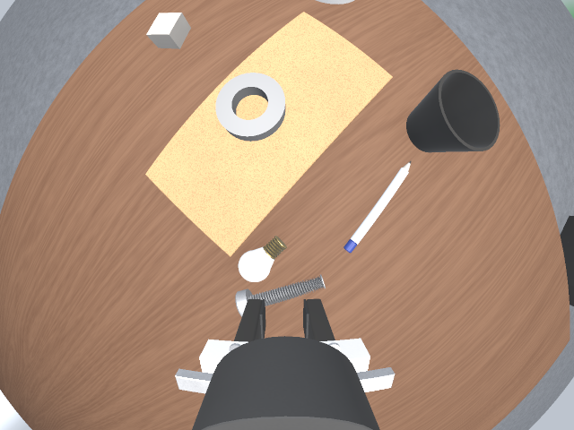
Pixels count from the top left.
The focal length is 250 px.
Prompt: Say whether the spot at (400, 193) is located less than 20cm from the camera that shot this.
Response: No.

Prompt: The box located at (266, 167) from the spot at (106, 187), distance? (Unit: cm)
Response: About 21.3cm.

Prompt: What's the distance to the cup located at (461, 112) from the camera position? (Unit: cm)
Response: About 20.0cm.

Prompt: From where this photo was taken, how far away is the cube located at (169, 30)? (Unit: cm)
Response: About 20.1cm.

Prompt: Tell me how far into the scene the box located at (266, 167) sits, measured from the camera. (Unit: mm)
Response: About 217mm.

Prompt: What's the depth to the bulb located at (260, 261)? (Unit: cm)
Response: About 22.6cm.

